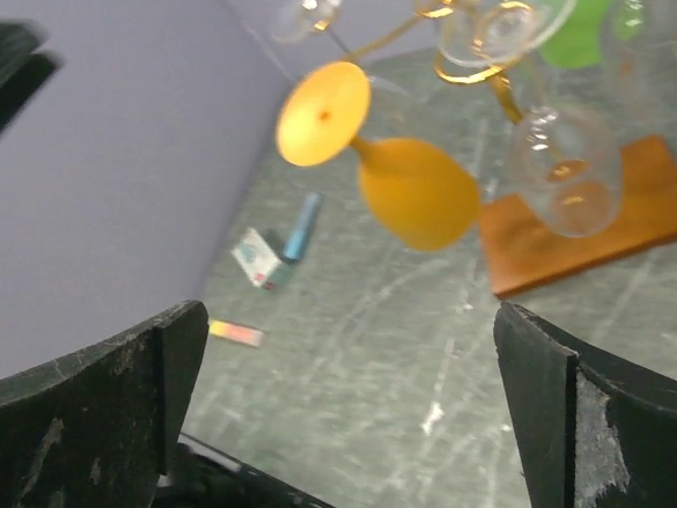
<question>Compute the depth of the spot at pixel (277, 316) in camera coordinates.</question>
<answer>759 mm</answer>
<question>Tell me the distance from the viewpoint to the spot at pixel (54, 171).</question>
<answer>748 mm</answer>
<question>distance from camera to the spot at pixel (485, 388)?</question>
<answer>518 mm</answer>
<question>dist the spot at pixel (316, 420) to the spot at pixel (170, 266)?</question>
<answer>410 mm</answer>
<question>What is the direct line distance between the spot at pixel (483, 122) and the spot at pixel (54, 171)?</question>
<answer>618 mm</answer>
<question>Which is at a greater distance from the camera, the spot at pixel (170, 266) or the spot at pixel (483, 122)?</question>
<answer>the spot at pixel (170, 266)</answer>
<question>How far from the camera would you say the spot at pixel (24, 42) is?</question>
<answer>284 mm</answer>
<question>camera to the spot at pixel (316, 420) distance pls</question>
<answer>631 mm</answer>
